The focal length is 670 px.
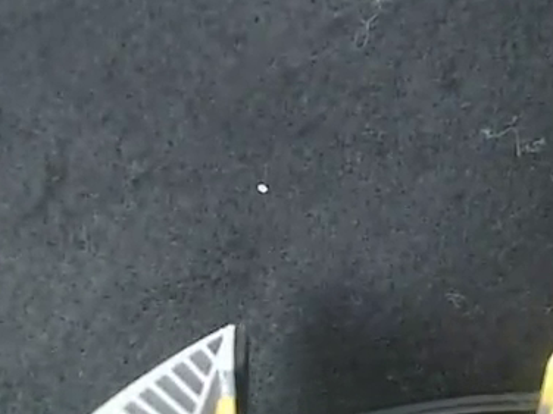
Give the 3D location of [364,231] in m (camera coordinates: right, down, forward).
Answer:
(0.019, 0.005, 0.149)

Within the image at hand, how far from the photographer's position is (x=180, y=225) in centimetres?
14.8

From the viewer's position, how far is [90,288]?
5.85 inches

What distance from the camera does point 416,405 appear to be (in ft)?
0.49

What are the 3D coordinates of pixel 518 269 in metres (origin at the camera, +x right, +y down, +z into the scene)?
(0.054, 0.014, 0.149)

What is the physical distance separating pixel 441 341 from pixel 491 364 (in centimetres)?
1.3

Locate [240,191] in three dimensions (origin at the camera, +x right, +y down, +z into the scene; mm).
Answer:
(-8, -3, 148)

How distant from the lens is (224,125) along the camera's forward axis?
0.15 metres

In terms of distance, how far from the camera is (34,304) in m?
0.15

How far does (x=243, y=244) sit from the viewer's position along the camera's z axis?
0.15 m

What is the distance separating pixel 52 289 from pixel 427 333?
0.09 meters

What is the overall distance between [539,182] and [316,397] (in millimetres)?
69

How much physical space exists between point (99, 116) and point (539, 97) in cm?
9.6

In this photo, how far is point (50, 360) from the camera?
0.15 meters

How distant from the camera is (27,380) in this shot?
14.9 cm

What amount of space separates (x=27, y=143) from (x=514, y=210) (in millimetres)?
108

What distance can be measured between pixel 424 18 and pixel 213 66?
0.05 meters

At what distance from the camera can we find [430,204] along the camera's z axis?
0.487 ft
